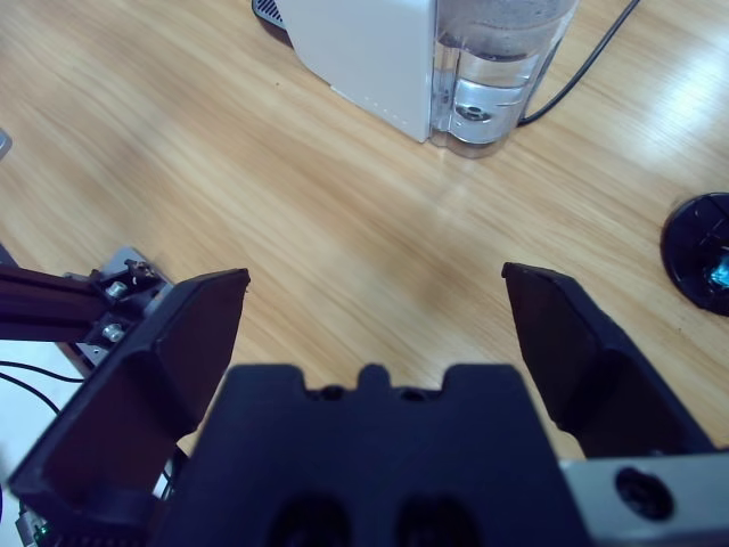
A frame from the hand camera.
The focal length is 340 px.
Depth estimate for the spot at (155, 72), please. Maybe 407 millimeters.
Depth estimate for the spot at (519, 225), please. Maybe 318 millimeters.
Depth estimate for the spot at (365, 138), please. Maybe 355 millimeters.
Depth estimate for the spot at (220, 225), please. Maybe 358 millimeters.
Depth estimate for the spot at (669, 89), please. Maybe 321 millimeters.
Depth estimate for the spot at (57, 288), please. Maybe 270 millimeters.
